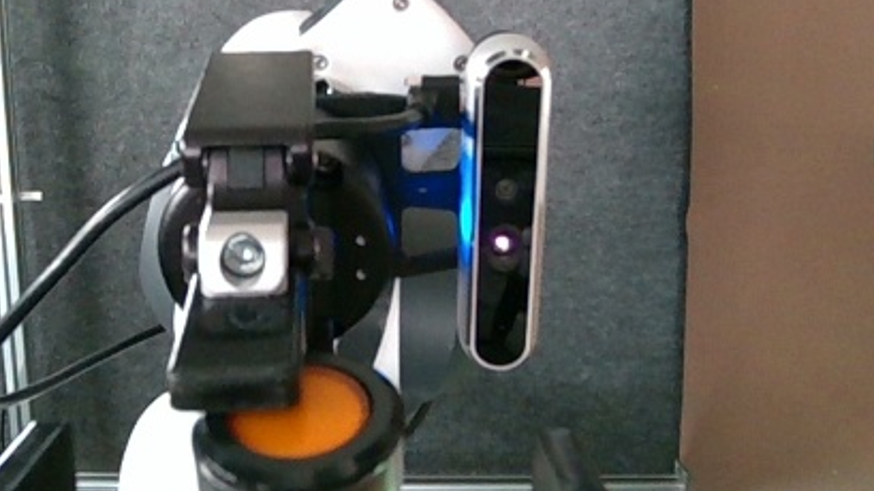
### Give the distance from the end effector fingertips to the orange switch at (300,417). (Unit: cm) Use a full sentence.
Distance from the claw tips to the orange switch at (300,417) is estimated at 1.6 centimetres.

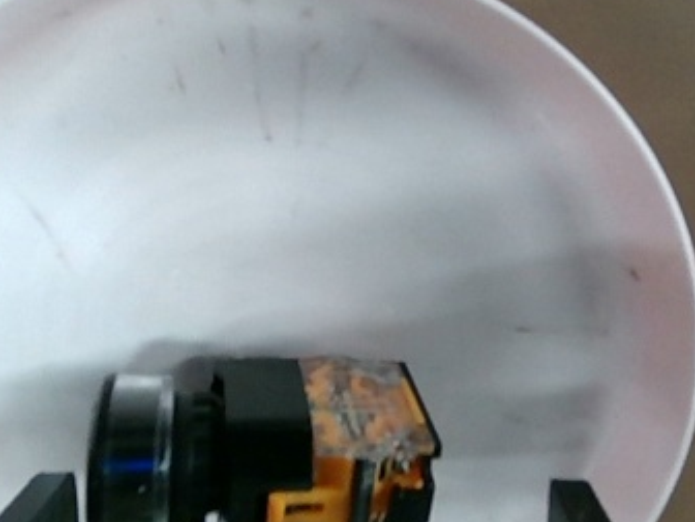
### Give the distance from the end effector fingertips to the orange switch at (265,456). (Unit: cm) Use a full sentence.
Distance from the claw tips to the orange switch at (265,456) is estimated at 1.9 centimetres.

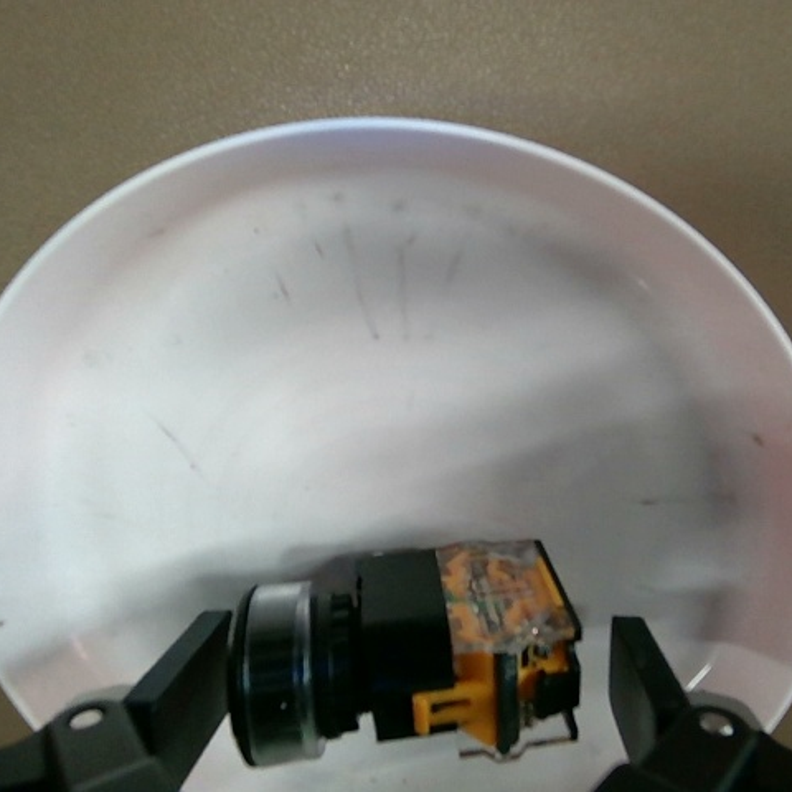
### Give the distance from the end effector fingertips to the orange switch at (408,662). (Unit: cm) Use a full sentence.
Distance from the claw tips to the orange switch at (408,662) is estimated at 4.5 centimetres.

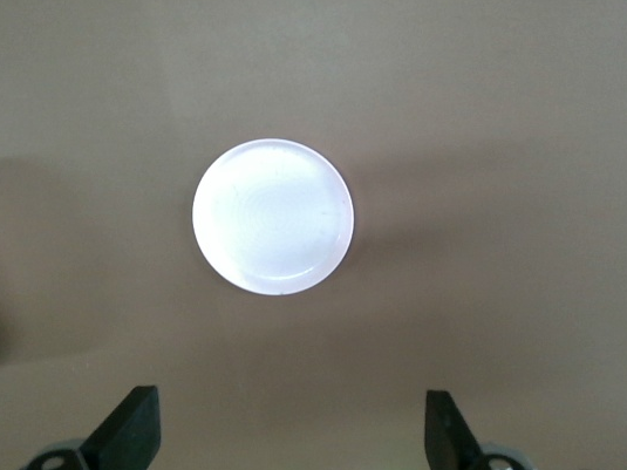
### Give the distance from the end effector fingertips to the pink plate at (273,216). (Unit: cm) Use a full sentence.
Distance from the claw tips to the pink plate at (273,216) is estimated at 38.5 centimetres.

